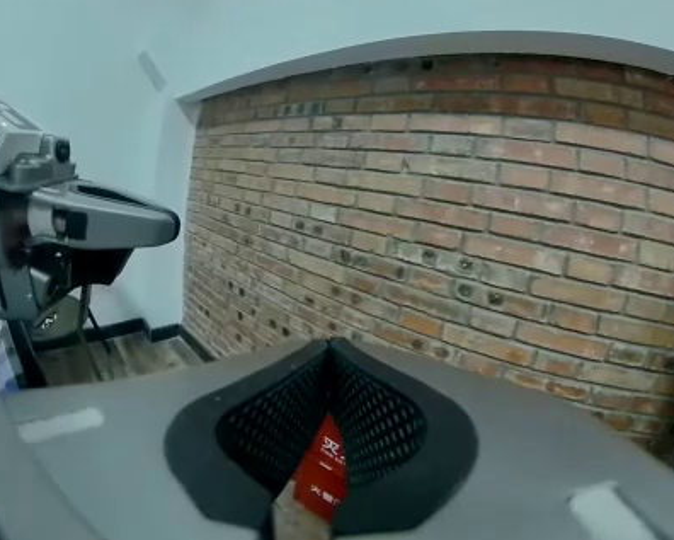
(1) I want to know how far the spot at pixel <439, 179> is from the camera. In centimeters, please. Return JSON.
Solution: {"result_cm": 60}
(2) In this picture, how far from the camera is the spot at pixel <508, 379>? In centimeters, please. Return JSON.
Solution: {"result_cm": 59}
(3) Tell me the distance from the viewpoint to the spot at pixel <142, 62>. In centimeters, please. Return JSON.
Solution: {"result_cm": 86}
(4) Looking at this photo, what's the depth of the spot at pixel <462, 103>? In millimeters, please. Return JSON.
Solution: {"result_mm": 525}
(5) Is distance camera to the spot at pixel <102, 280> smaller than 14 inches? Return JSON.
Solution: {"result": true}
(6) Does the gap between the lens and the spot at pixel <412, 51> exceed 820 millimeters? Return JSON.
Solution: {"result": false}
